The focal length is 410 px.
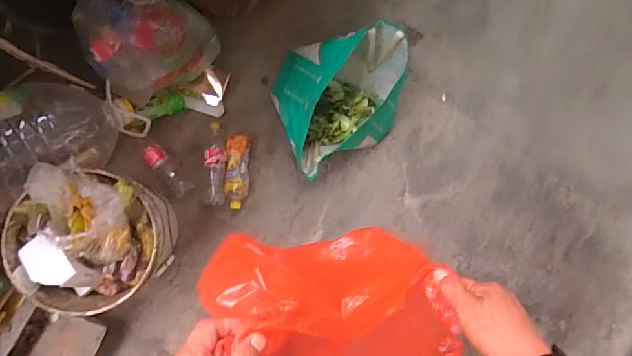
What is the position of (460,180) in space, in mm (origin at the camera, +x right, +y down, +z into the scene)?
(478, 10, 1361)

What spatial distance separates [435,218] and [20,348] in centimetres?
124.0

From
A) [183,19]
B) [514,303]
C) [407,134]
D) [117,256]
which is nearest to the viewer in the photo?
[514,303]

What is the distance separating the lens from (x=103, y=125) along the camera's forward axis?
109.2 centimetres

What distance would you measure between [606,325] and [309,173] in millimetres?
1127

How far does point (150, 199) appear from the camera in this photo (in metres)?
0.927

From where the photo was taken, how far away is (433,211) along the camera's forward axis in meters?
1.333

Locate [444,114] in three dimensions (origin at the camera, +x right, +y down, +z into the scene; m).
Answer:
(0.427, -0.209, 1.364)

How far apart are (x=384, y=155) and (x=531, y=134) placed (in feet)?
1.723

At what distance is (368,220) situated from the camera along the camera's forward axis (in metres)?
1.298

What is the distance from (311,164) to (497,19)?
87.6 centimetres

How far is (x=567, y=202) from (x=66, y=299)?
1512mm

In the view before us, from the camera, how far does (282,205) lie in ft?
4.112

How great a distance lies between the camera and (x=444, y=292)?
17.94 inches

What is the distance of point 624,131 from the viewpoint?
4.815 ft

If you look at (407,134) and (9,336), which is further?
(407,134)

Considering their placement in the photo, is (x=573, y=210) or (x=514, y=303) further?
(x=573, y=210)

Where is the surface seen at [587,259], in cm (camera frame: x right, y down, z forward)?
(91.8, 27.6, 139.0)

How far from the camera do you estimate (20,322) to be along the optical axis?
105.8cm

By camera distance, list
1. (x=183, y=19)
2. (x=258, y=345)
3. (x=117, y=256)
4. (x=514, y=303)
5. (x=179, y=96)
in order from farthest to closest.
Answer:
(x=179, y=96) > (x=183, y=19) > (x=117, y=256) > (x=514, y=303) > (x=258, y=345)

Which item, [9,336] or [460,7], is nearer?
[9,336]

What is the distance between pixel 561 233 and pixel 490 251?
0.889 ft

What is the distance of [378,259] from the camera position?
2.094ft
